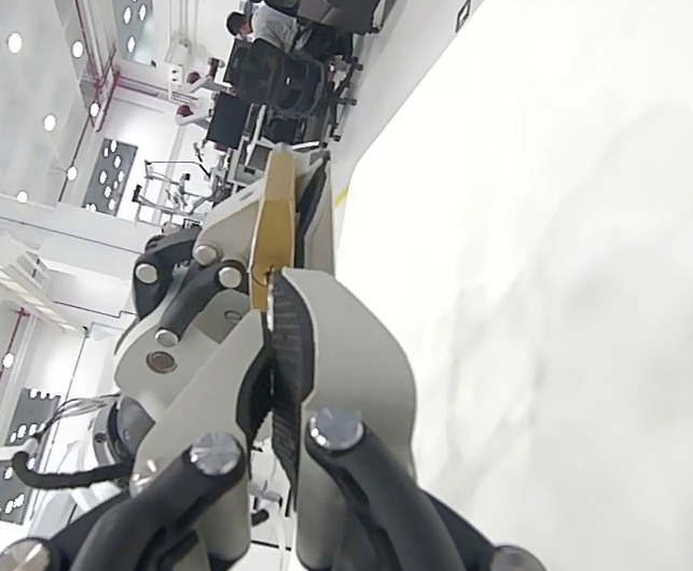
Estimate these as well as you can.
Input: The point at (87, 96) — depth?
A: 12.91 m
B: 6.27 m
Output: B
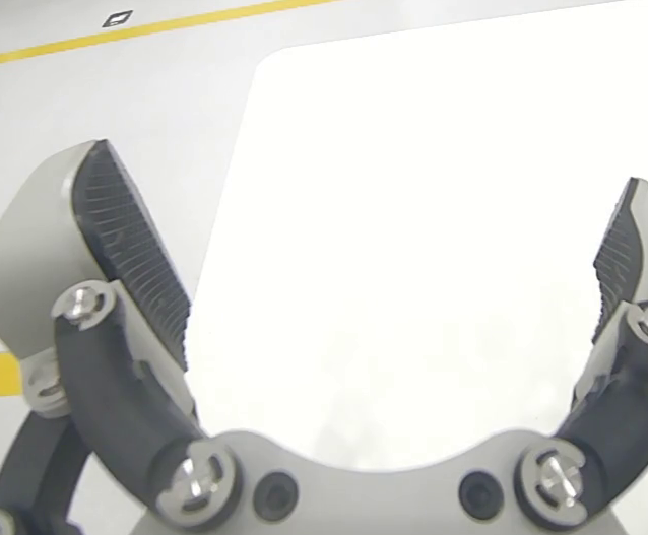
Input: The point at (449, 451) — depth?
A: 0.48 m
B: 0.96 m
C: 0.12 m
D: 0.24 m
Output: D
